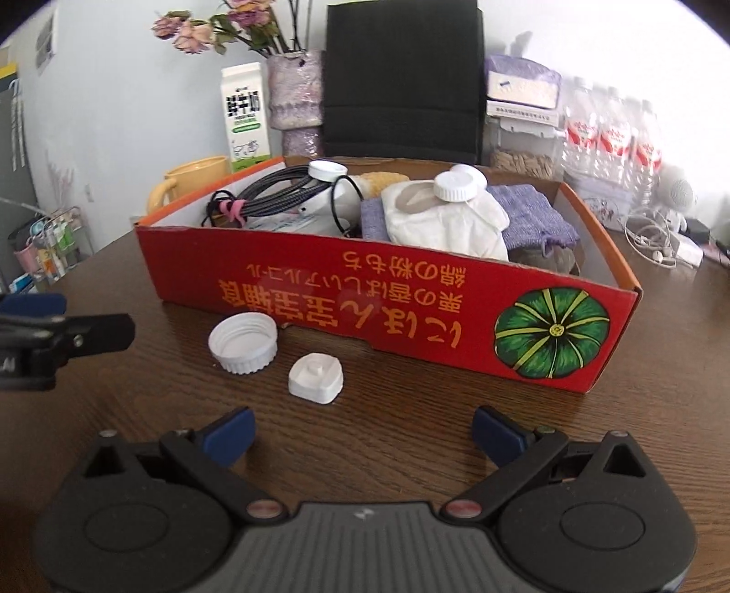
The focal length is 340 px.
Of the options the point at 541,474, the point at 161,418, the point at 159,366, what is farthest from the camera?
the point at 159,366

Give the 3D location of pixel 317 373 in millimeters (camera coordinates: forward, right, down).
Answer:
(174, -25, 23)

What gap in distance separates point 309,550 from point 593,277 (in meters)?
0.210

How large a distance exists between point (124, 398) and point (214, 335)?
0.243ft

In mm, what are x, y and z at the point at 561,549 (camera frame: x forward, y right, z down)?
(40, 32, 36)

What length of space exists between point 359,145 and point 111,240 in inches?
52.67

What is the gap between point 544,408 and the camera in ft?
0.528

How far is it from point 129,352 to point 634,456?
0.917 feet

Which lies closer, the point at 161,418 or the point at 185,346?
the point at 161,418

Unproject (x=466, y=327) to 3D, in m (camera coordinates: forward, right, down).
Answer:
(0.165, 0.050, -0.001)

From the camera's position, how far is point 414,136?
45.7cm

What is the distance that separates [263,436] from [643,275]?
1.320 feet

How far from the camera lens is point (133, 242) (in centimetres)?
38.3

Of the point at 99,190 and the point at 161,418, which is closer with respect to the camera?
the point at 161,418

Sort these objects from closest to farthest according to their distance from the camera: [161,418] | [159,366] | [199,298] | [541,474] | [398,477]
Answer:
[541,474], [398,477], [161,418], [159,366], [199,298]

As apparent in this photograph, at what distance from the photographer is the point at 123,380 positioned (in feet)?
0.596

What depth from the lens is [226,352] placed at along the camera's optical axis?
0.604ft

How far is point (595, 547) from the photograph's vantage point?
0.125 feet

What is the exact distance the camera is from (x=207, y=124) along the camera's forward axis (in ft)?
2.268

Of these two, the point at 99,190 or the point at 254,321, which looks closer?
the point at 254,321

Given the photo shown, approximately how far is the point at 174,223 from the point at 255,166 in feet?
0.442

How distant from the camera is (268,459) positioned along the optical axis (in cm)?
14.5

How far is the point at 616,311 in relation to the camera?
0.421 feet
